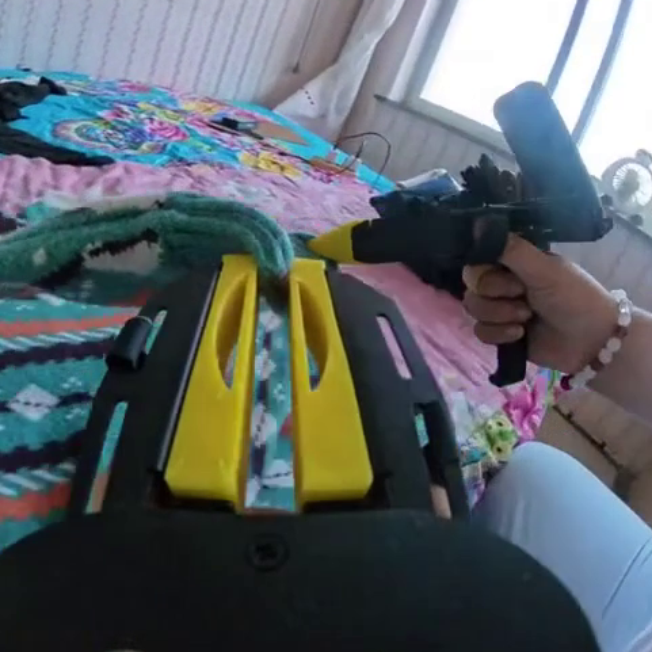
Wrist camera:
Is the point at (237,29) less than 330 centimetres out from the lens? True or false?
true
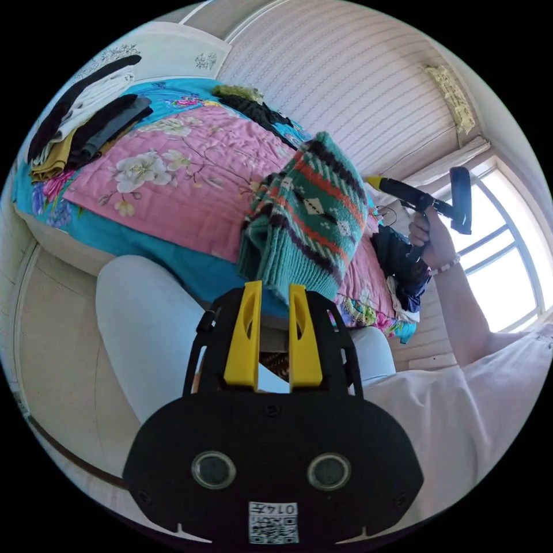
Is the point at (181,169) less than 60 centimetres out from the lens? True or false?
true
